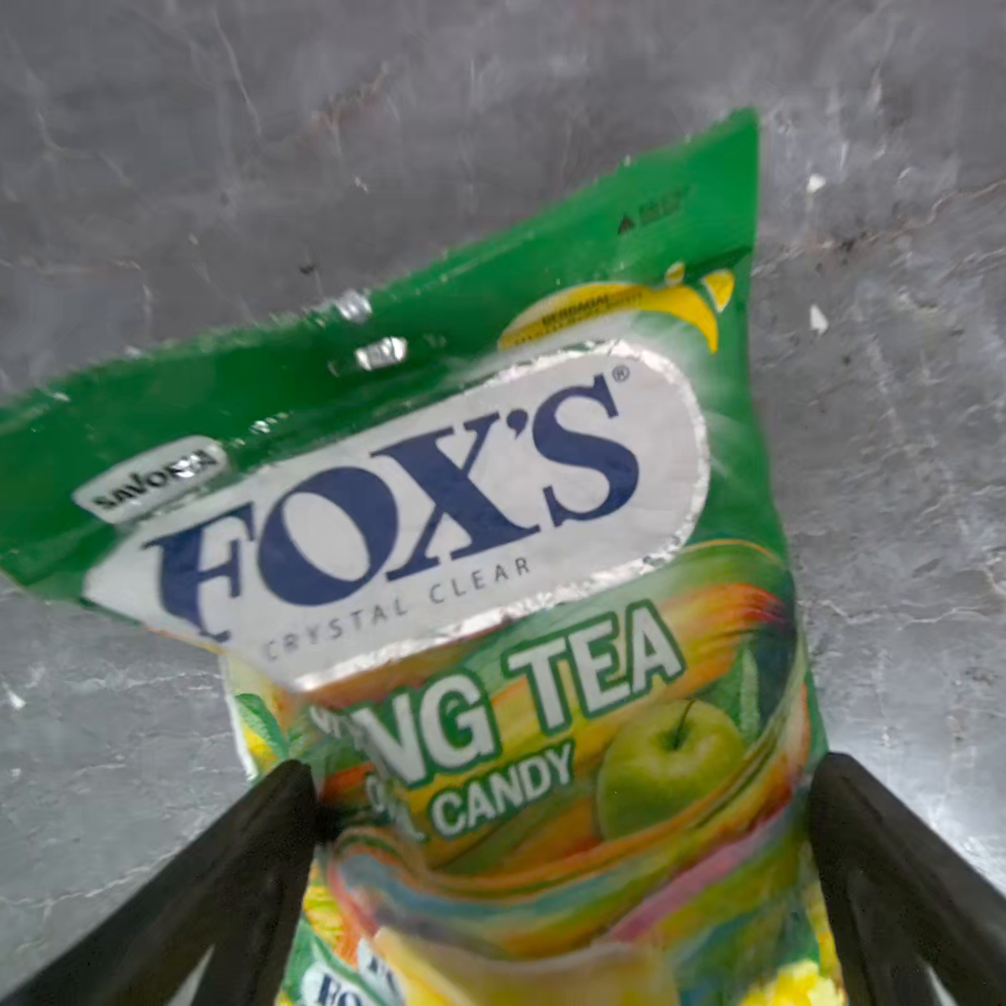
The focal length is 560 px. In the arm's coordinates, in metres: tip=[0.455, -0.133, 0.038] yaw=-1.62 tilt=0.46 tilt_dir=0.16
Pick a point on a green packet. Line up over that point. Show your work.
Green packet: at (583, 787)
Spot straight below the gripper: (557, 800)
Gap right in the picture ≈ 0.005 m
Gap up in the picture ≈ 0.012 m
Picture right, in the arm's axes = (cos(yaw), sin(yaw)) = (cos(-1.62), sin(-1.62)) = (-0.049, -0.999)
Picture up, in the arm's axes = (-sin(yaw), cos(yaw)) = (0.999, -0.049)
Move = gap right × picture right + gap up × picture up = 0.005 × (-0.049, -0.999) + 0.012 × (0.999, -0.049) = (0.012, -0.006) m
New position = tip + move = (0.455, -0.133) + (0.012, -0.006) = (0.467, -0.139) m
Distance to move = √(0.012² + (-0.006)²) = 0.013 m
Lined up before moving (within 0.02 m)? 0.013 < 0.02, so yes
